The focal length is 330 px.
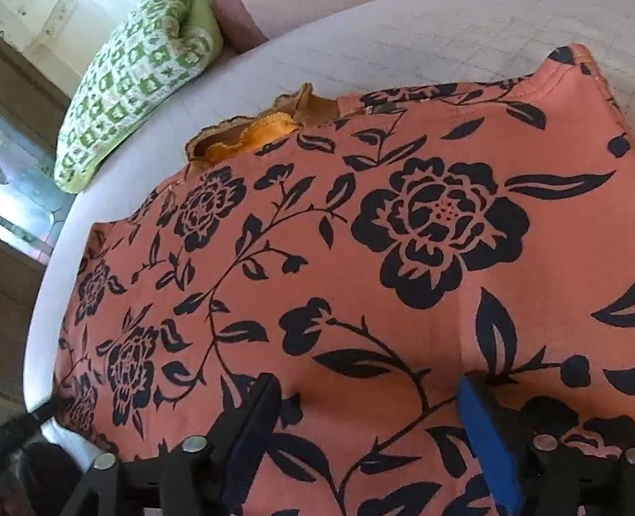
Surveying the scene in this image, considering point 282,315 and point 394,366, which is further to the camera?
point 282,315

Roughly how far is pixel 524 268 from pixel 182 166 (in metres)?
0.34

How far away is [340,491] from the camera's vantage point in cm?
9.9

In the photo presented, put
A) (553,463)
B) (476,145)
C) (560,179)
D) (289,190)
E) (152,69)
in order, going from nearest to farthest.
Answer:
(553,463)
(560,179)
(476,145)
(289,190)
(152,69)

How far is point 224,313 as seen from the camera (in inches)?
6.59

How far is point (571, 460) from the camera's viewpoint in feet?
0.16

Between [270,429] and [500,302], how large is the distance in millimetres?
91

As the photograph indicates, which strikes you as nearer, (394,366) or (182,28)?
(394,366)

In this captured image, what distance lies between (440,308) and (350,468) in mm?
68

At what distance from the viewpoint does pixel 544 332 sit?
0.299ft

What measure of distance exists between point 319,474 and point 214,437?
5.1 centimetres

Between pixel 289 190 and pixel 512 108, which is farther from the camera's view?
pixel 289 190

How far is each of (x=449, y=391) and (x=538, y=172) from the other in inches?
3.96

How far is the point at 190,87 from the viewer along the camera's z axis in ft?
1.69

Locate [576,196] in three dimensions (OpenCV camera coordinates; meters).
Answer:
(0.104, -0.028, 0.104)

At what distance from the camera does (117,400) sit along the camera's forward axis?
0.613ft

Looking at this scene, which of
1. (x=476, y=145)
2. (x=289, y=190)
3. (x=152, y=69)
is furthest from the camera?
(x=152, y=69)

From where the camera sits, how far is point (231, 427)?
0.08 meters

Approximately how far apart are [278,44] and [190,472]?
0.53 meters

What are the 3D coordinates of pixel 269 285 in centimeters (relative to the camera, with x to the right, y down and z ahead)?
(-2.4, 1.3, 16.2)

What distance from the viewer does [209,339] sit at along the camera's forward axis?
164 mm

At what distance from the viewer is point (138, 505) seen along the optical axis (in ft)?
0.20

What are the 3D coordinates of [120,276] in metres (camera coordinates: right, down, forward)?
(-0.176, 0.013, 0.258)
